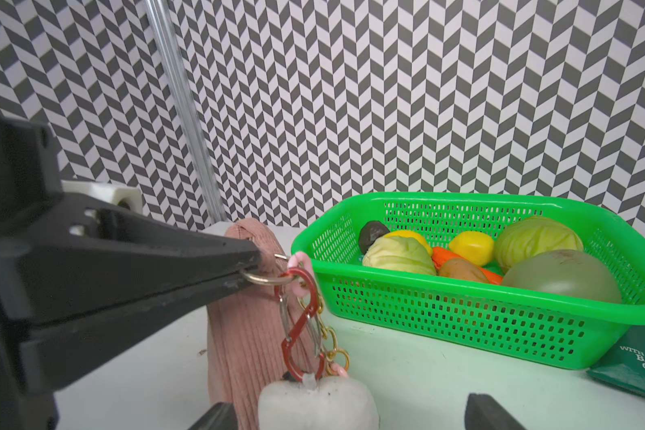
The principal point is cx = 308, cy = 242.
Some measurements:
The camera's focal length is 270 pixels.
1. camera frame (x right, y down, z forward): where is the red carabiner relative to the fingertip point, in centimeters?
(-2.2, 0.5, 4.8)
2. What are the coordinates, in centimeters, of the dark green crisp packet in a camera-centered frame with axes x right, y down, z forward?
(27.9, 9.6, 23.6)
